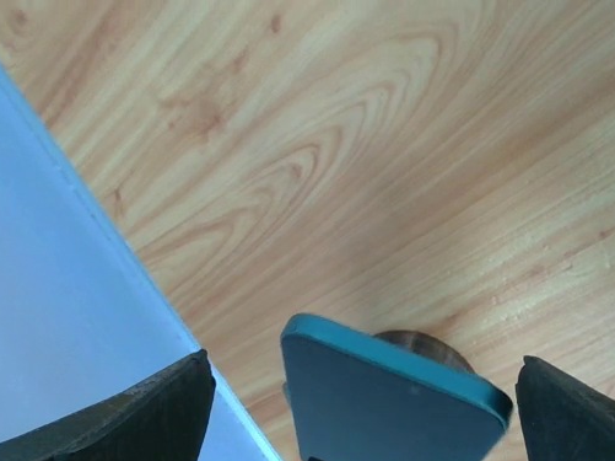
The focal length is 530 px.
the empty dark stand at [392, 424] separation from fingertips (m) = 0.04
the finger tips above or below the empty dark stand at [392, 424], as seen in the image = above
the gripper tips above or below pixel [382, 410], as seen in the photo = above
